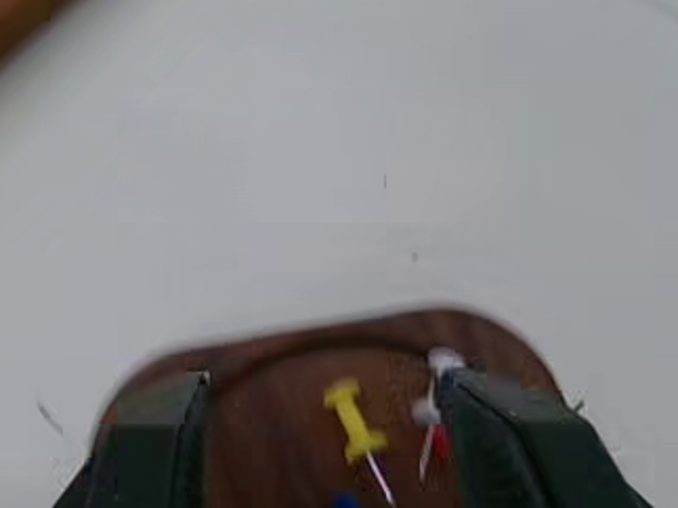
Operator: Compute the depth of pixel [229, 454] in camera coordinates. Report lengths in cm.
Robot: 13.8 centimeters
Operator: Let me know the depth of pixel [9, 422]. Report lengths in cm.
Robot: 13.7 centimeters
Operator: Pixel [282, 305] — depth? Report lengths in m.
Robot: 0.165 meters
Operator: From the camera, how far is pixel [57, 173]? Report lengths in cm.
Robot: 16.0 centimeters
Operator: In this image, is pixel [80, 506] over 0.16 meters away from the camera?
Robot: No
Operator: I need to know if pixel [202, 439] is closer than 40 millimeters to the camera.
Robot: No
